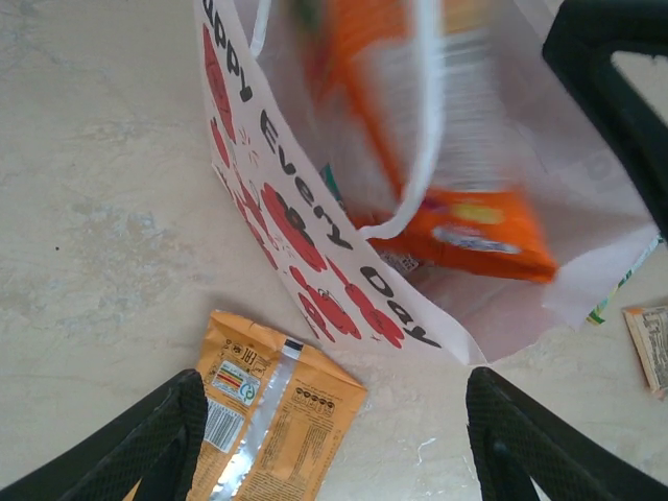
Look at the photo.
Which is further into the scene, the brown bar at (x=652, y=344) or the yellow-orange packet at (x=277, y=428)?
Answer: the brown bar
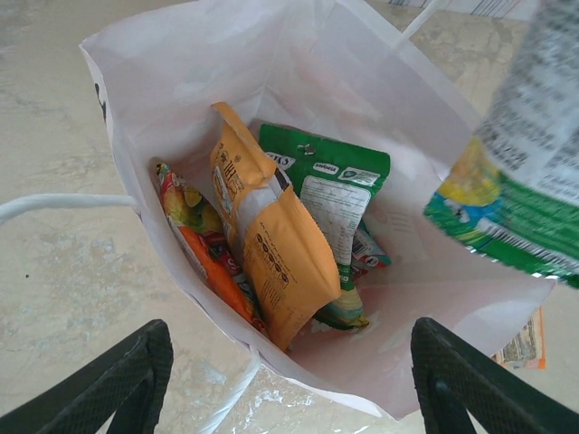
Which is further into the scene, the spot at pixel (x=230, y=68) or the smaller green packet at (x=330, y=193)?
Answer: the smaller green packet at (x=330, y=193)
